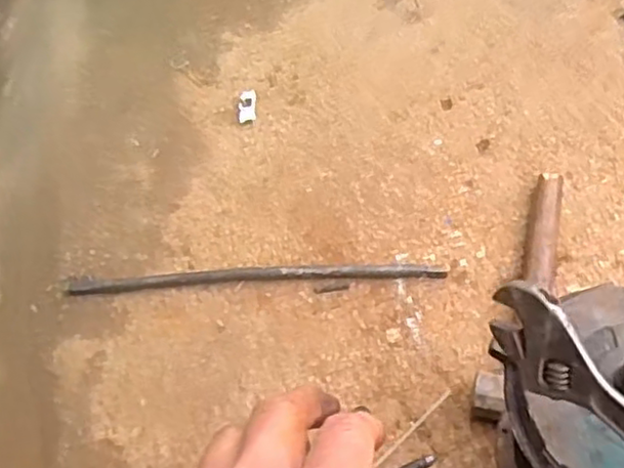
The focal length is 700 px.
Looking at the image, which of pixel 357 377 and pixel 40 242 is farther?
pixel 40 242

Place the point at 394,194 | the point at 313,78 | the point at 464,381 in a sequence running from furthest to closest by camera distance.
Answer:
the point at 313,78, the point at 394,194, the point at 464,381

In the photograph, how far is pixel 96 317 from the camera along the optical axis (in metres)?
0.91

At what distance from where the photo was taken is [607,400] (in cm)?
38.6

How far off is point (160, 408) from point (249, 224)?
26.2 centimetres

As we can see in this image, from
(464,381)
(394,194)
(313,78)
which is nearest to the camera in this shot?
(464,381)

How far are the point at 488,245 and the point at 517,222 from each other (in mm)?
51

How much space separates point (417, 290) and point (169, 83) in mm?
539

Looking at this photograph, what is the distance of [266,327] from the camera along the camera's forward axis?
868 millimetres

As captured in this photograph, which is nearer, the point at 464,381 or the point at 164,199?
the point at 464,381

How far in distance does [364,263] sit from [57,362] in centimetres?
39.8

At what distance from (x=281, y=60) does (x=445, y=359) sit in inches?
22.24

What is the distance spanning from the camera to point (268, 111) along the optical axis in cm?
106.3

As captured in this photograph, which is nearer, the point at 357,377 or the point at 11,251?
the point at 357,377

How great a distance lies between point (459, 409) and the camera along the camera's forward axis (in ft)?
2.55

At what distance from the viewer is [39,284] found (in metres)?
0.96

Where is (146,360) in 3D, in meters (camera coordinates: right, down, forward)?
(-0.203, 0.156, 0.873)

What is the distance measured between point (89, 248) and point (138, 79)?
0.32 m

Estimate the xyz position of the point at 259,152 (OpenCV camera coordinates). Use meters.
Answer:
(-0.075, -0.119, 1.020)

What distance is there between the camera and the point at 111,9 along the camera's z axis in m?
1.26

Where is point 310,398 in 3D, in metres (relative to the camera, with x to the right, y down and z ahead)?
(0.000, 0.069, 0.298)

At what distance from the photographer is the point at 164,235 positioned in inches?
38.15

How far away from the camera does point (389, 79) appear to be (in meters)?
1.05
